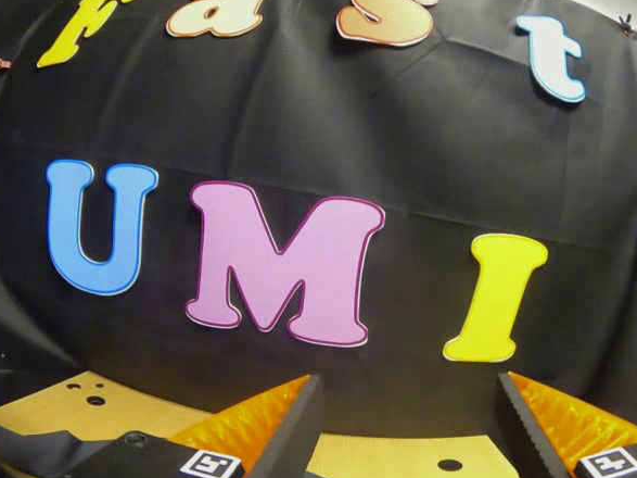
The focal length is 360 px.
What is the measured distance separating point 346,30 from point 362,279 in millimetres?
579

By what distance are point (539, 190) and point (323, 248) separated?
0.446 meters

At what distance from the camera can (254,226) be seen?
2.031 ft

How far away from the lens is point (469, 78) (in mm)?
598

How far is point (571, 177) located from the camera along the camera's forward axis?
0.586 metres

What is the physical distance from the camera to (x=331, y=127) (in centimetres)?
61.5

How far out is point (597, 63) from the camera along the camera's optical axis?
1.952 feet

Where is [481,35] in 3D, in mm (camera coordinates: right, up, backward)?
(338, 533, -605)

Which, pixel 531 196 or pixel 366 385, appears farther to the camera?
pixel 366 385

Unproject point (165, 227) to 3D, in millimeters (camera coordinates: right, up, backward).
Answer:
(-305, 23, -643)

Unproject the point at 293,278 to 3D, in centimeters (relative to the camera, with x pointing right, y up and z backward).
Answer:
(-4.6, -8.0, -62.4)

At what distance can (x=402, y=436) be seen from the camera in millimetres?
701

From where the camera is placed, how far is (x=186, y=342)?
2.243ft

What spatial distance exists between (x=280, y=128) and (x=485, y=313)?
0.561 meters

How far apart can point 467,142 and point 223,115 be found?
48.3 centimetres

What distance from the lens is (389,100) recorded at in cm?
60.6

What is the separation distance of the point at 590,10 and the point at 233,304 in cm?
139.7

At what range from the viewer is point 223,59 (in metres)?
0.633

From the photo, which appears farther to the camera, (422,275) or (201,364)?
(201,364)

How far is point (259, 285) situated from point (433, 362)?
15.08 inches
